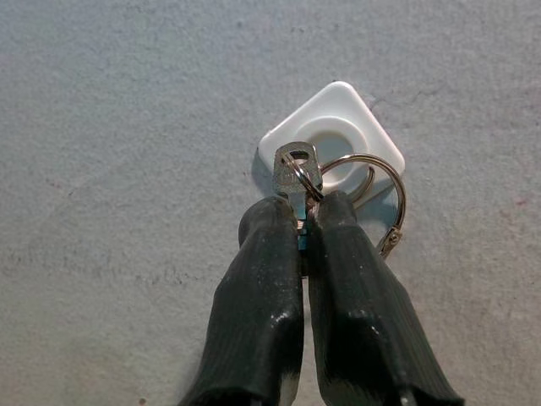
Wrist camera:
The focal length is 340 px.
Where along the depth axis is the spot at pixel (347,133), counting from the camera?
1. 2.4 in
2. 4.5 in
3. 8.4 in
2.
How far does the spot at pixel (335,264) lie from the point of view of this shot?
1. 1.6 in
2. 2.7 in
2.
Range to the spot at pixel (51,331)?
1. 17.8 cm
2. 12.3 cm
1.
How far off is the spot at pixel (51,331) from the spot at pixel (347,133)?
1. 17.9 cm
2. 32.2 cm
1.
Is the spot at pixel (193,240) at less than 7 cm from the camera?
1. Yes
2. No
2.
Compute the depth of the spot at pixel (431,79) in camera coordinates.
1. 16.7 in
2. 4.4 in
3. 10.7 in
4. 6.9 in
2.
